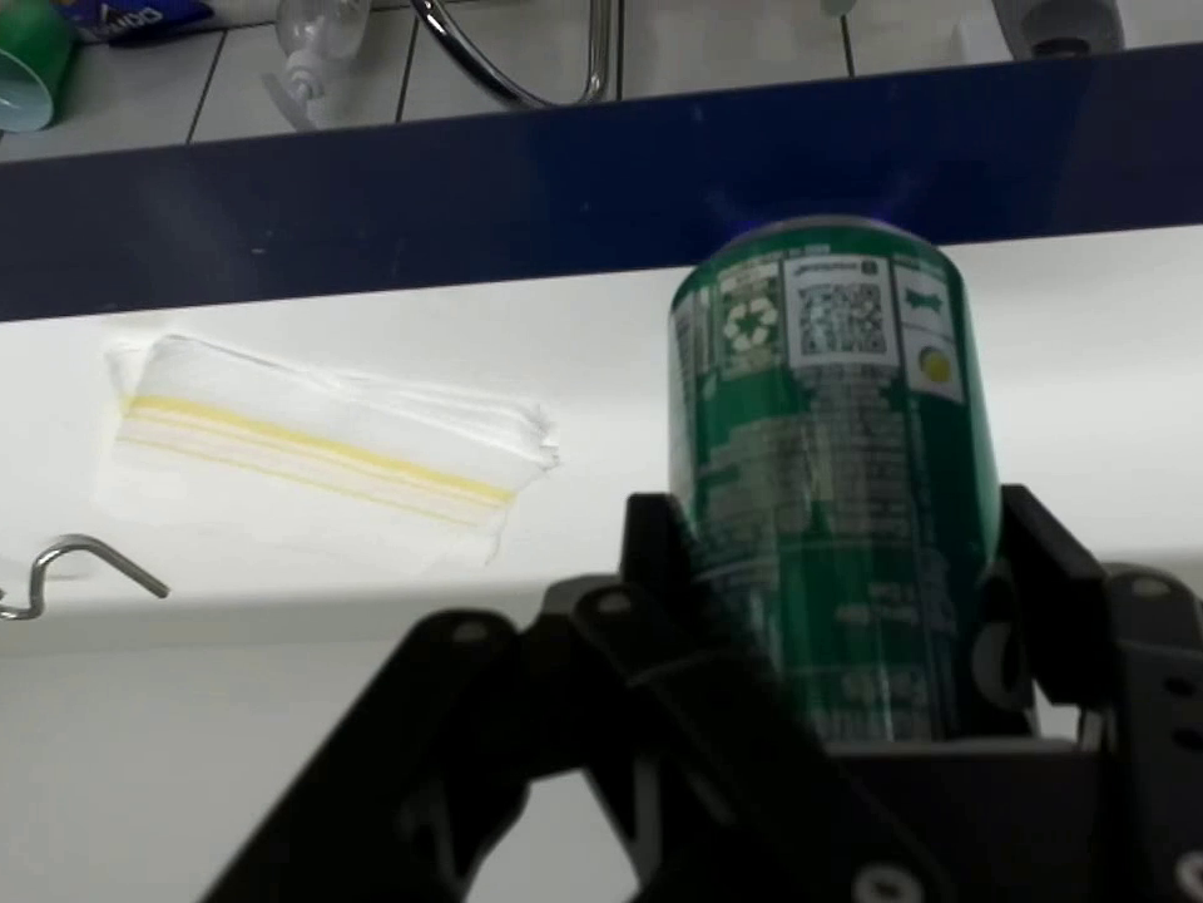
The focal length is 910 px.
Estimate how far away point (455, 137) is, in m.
0.305
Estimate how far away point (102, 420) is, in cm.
33.5
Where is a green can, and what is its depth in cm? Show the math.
Location: (836, 493)
Edges: (678, 501), (994, 464)
Span in the image = √((994 − 678)² + (501 − 464)²) = 318 px
True span ≈ 5.1 cm
Depth = focal length × true span ÷ span in the image = 910 × 5.1 ÷ 318 = 14.6 cm
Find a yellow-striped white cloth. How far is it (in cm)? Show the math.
Location: (369, 468)
Edges: (121, 422), (515, 495)
Span in the image = √((515 − 121)² + (495 − 422)²) = 401 px
True span ≈ 14.9 cm
Depth = focal length × true span ÷ span in the image = 910 × 14.9 ÷ 401 = 33.8 cm
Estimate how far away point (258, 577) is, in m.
0.475
